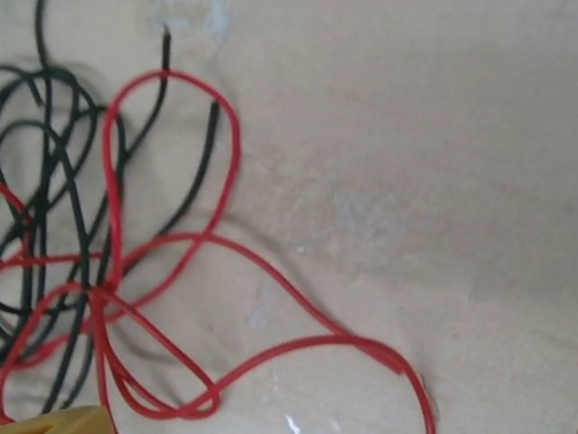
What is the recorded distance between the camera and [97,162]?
264mm

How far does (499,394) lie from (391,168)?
92 mm

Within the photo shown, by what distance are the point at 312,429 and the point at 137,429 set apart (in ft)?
0.264

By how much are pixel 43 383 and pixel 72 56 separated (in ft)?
0.514

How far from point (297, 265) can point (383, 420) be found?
2.67 inches

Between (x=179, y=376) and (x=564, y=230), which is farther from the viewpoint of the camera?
(x=179, y=376)

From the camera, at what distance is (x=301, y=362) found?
0.214 meters

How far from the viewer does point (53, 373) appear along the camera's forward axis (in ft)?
0.852

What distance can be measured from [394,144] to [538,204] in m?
0.058

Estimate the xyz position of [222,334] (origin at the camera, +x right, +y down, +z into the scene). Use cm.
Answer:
(-2.7, 4.9, 22.9)

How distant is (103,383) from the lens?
242mm

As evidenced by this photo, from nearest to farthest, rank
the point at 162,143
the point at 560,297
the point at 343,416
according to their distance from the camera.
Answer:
the point at 560,297, the point at 343,416, the point at 162,143

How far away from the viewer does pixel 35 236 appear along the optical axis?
0.273m

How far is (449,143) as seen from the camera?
0.661 feet

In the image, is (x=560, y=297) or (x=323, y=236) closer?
(x=560, y=297)

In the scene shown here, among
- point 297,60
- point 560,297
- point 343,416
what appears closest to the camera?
point 560,297

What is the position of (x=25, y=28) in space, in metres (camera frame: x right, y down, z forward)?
(-0.133, -0.096, 0.292)

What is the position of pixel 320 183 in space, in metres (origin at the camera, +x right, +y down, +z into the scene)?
(0.013, -0.013, 0.220)

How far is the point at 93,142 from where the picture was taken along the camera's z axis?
26.6 centimetres

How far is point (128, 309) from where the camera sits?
9.31 inches

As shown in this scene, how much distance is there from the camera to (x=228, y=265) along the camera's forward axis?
232 mm

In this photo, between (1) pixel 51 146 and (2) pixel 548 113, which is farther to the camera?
(1) pixel 51 146

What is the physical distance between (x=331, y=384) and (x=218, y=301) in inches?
2.33
